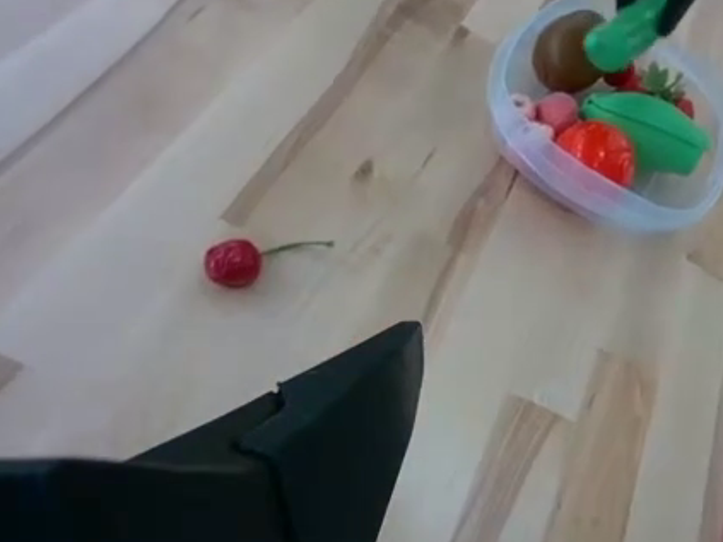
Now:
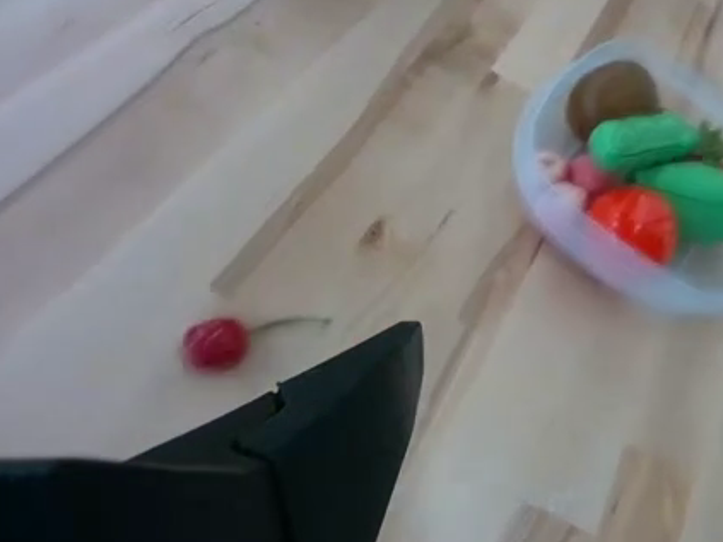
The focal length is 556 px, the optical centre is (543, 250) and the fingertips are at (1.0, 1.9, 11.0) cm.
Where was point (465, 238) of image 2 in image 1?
[448, 173]
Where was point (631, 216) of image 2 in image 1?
[594, 147]
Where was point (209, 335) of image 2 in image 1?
[226, 256]
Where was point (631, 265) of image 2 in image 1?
[597, 190]
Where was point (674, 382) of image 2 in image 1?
[640, 292]
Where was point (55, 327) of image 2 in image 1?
[87, 253]
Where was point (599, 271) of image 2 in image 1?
[569, 196]
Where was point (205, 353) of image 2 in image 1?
[225, 272]
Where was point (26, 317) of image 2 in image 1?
[60, 245]
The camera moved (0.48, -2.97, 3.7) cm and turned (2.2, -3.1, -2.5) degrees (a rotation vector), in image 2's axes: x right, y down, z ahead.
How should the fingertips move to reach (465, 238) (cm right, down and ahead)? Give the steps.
Match in image 1: (448, 173)
Lens distortion: small
Corrected for the turn = (448, 173) rotated by (-2.2, 3.1, 2.5) degrees = (482, 192)
Disparity in y = 192 − 238 = -46 px
Pixels from centre = 192 − 250 = -58 px
Depth = (focal length × move down − pixels from centre × move ahead) ÷ disparity = (556 × (-2.97) − (-58) × 3.7) ÷ (-46) = (-1651.32 − (-214.6)) ÷ (-46) = -1436.72 ÷ (-46) = 31.2 cm
Right of the camera = (x − centre x) × depth ÷ focal length = (465 − 543) × 31.2 ÷ 556 = -4.4 cm
Down from the camera = (y − centre y) × depth ÷ focal length = (238 − 250) × 31.2 ÷ 556 = -0.7 cm
From the fingertips = (right, down, depth) − fingertips = (-4.4, -0.7, 31.2) − (1.0, 1.9, 11.0) = (-5.4, -2.6, 20.2) cm
Between the fingers? no
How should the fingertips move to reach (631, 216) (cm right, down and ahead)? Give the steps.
Match in image 1: (594, 147)
Lens distortion: small
Corrected for the turn = (594, 147) rotated by (-2.2, 3.1, 2.5) degrees = (628, 171)
Disparity in y = 171 − 216 = -45 px
Pixels from centre = 171 − 250 = -79 px
Depth = (focal length × move down − pixels from centre × move ahead) ÷ disparity = (556 × (-2.97) − (-79) × 3.7) ÷ (-45) = (-1651.32 − (-292.3)) ÷ (-45) = -1359.02 ÷ (-45) = 30.2 cm
Right of the camera = (x − centre x) × depth ÷ focal length = (631 − 543) × 30.2 ÷ 556 = 4.8 cm
Down from the camera = (y − centre y) × depth ÷ focal length = (216 − 250) × 30.2 ÷ 556 = -1.8 cm
From the fingertips = (right, down, depth) − fingertips = (4.8, -1.8, 30.2) − (1.0, 1.9, 11.0) = (3.8, -3.7, 19.2) cm
Between the fingers? no
